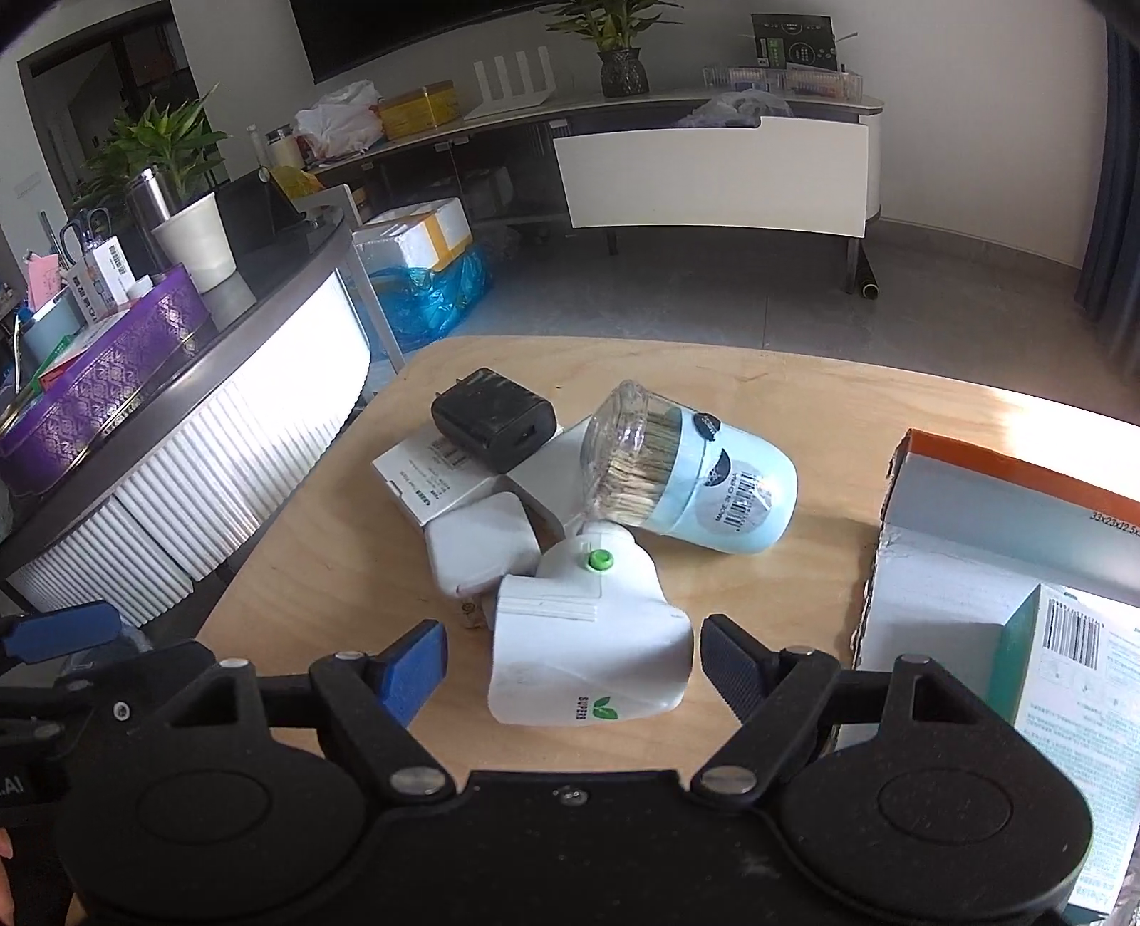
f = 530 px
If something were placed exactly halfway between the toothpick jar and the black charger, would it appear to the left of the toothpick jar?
yes
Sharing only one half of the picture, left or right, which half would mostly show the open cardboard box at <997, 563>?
right
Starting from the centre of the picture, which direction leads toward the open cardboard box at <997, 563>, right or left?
right
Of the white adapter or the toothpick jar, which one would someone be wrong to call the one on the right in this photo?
the white adapter
